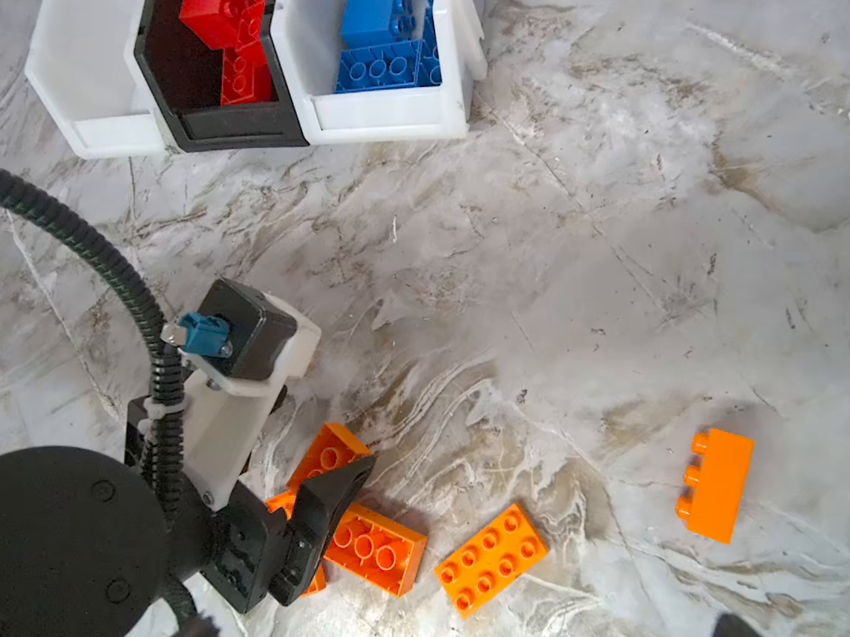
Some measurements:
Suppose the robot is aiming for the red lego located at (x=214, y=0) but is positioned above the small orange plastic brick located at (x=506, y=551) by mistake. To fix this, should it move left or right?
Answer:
left
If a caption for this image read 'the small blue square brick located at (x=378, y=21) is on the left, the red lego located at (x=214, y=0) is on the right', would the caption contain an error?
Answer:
yes
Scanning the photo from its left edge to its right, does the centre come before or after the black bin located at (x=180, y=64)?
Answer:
after
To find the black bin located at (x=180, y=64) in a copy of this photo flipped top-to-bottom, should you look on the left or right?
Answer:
left
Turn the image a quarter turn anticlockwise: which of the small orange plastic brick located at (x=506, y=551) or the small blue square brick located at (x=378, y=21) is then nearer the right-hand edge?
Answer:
the small orange plastic brick
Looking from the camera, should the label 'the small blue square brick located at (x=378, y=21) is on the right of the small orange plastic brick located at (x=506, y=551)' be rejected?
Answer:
yes
